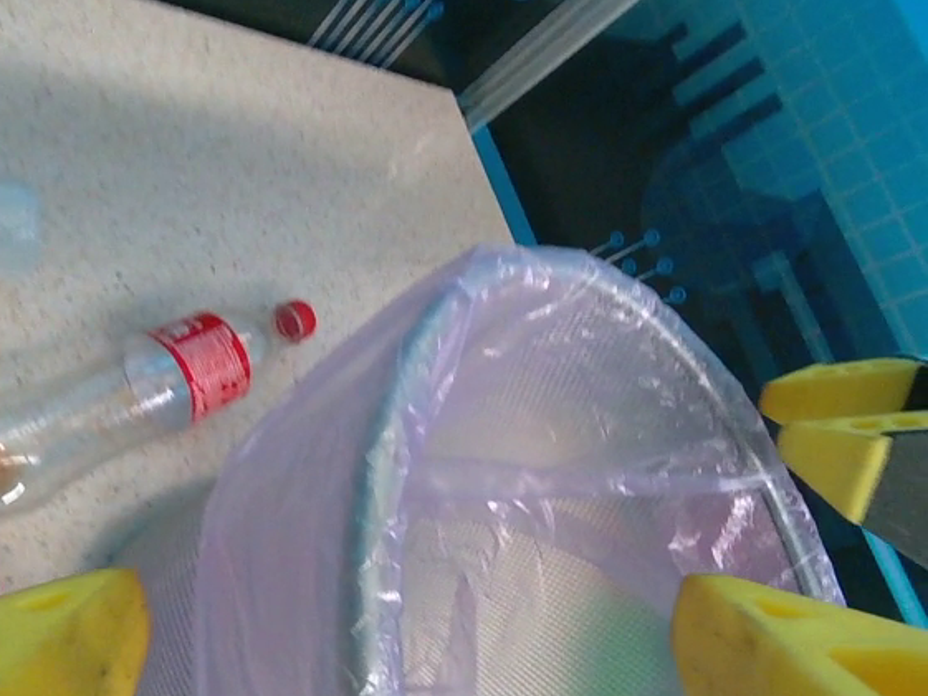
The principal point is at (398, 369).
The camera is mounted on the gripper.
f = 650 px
The red-labelled bottle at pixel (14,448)'s position minus the fingertip position, in camera axes x right, y up, z forward, units of mm: what is it?
[-199, -7, 236]
With x right, y up, z forward as the camera axes, give the position of the red label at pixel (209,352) relative to the gripper's fingertips in mm.
[-112, 44, 283]
